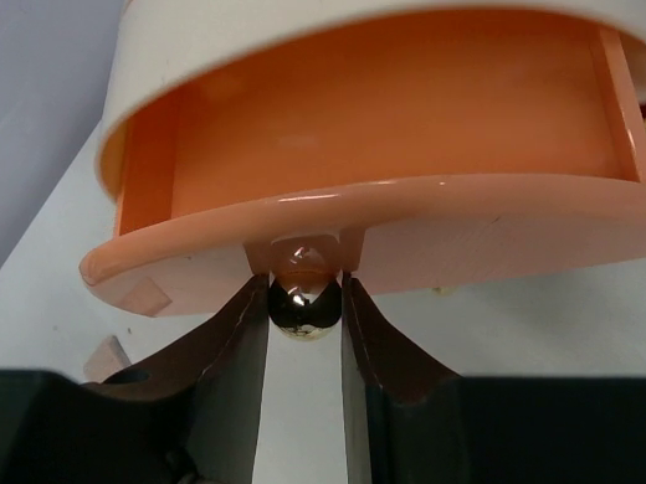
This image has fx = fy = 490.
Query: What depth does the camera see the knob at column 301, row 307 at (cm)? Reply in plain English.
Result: The distance from the camera to the knob at column 301, row 307 is 13.4cm.
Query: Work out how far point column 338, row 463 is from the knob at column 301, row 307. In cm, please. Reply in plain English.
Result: From point column 338, row 463 to the knob at column 301, row 307 it is 24.9cm.
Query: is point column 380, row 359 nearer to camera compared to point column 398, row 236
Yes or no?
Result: Yes.
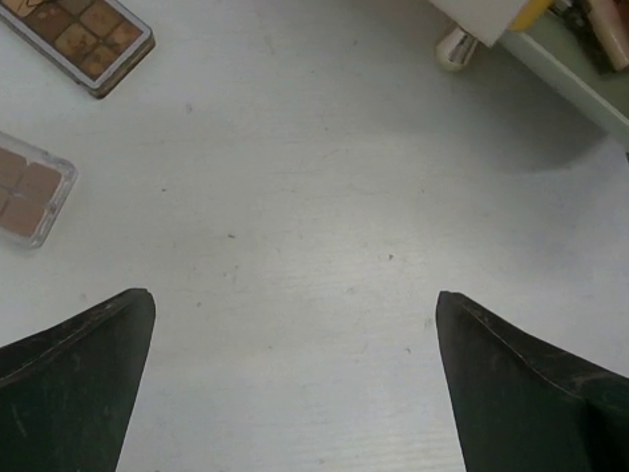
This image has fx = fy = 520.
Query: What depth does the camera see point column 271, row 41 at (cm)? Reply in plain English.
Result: The distance from the camera to point column 271, row 41 is 32.6cm.
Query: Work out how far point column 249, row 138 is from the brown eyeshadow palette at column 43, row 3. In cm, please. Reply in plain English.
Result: From point column 249, row 138 to the brown eyeshadow palette at column 43, row 3 it is 14.5cm.
